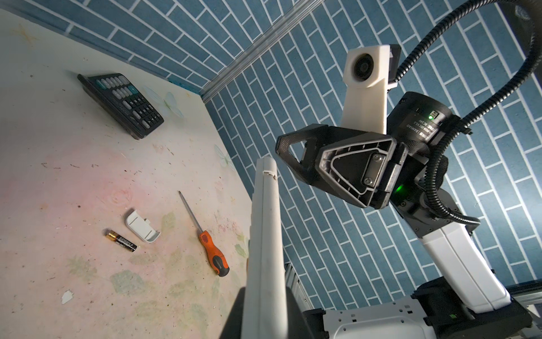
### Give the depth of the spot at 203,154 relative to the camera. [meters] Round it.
The spot at 203,154 sits about 0.57 m away.

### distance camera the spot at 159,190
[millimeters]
The depth is 387 mm.

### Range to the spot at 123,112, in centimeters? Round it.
36 cm, roughly.

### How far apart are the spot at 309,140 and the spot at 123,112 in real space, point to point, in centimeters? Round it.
It's about 35 cm.

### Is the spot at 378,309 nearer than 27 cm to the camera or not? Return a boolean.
false

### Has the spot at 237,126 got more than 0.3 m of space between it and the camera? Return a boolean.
true

